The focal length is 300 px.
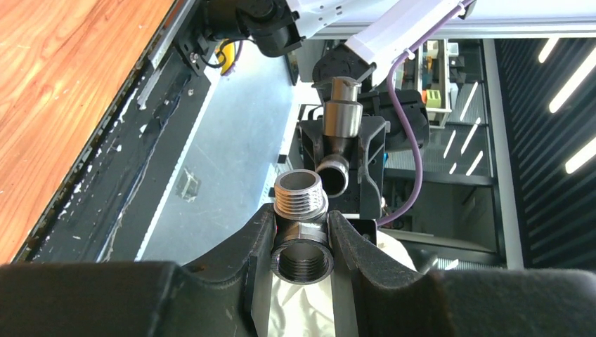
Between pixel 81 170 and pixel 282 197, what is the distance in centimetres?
28.5

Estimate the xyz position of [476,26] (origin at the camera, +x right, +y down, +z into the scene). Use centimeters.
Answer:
(41.3, -34.6, 71.5)

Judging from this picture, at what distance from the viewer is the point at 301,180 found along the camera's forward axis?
130 millimetres

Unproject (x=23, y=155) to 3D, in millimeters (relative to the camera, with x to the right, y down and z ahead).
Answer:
(-238, -14, 255)

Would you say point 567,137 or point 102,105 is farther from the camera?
point 567,137

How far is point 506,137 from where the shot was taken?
13.793 feet

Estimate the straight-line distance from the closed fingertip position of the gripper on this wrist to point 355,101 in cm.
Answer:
10.7

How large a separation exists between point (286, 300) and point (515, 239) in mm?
3775

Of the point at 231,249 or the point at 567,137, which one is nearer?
the point at 231,249

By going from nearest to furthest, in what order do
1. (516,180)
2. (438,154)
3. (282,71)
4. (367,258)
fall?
(367,258) → (282,71) → (516,180) → (438,154)

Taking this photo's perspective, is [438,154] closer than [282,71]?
No

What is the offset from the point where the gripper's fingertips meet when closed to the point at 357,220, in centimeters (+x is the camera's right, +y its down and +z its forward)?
(5.8, 3.4, 17.4)

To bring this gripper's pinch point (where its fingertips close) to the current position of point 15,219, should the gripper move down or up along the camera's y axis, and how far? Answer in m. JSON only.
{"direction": "down", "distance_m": 0.022}

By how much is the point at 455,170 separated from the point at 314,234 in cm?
489.6

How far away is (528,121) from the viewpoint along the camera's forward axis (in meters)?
3.835

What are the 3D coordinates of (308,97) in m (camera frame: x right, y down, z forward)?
(0.017, -0.259, 1.057)

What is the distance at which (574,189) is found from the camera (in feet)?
9.782

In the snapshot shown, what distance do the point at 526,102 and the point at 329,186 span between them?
4.793m

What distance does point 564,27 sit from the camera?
67.9 centimetres

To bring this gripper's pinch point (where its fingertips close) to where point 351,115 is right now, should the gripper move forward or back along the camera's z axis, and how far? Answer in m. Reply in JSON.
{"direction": "forward", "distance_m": 0.067}

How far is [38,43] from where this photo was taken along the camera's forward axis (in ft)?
0.843

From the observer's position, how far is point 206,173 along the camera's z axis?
1.747ft

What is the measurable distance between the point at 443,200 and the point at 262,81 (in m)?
4.356

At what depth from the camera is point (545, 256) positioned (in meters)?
3.286

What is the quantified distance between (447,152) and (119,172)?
4867 millimetres

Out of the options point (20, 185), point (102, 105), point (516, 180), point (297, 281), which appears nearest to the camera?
point (297, 281)

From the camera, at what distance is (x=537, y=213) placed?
347.9 centimetres
